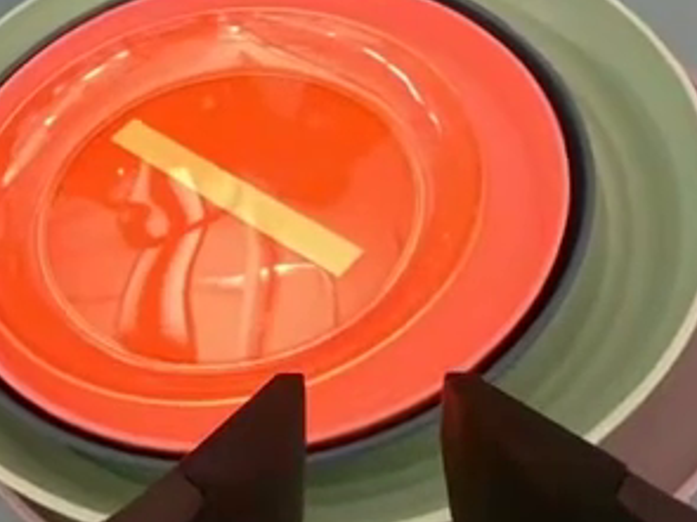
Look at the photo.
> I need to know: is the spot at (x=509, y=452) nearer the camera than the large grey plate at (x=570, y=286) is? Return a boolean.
True
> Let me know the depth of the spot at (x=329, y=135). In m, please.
0.259 m
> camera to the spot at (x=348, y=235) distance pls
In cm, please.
23.6 cm
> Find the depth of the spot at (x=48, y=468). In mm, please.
184 mm
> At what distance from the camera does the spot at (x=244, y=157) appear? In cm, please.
25.7 cm
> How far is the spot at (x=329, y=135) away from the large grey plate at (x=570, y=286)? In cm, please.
9.9 cm
